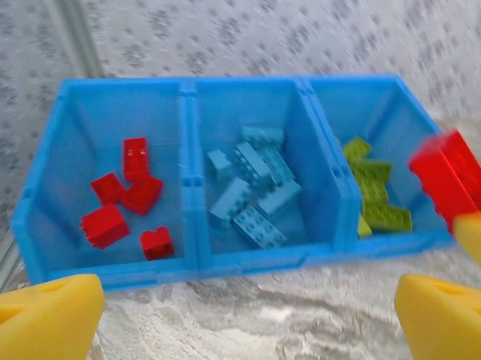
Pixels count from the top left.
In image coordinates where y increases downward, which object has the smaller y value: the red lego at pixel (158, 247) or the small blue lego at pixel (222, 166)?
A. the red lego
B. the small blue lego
B
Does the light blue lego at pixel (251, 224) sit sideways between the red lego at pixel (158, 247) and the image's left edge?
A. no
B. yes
A
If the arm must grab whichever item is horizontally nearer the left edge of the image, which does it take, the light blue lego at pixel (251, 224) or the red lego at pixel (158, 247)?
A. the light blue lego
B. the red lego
B
